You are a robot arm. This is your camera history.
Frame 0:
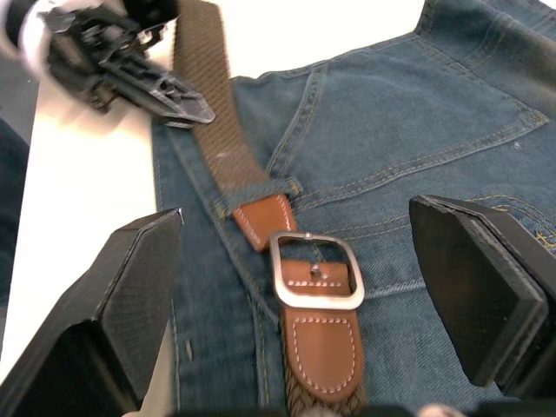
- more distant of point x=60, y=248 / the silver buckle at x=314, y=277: Point x=60, y=248.
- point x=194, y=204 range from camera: 20.1 cm.
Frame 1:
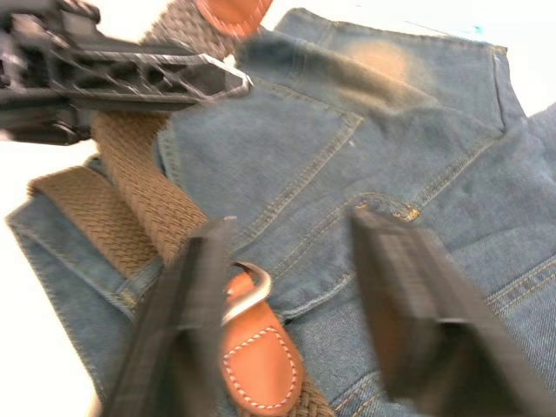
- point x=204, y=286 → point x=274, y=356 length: 8.3 cm.
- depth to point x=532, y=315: 19.7 cm.
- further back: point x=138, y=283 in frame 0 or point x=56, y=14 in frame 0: Point x=56, y=14 in frame 0.
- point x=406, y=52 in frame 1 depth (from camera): 38.6 cm.
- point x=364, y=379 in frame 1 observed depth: 17.7 cm.
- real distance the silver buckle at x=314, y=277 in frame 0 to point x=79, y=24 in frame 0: 20.1 cm.
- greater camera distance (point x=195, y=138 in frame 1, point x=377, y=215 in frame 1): Point x=195, y=138 in frame 1.
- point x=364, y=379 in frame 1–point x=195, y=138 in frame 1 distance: 22.6 cm.
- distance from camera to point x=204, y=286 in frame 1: 6.7 cm.
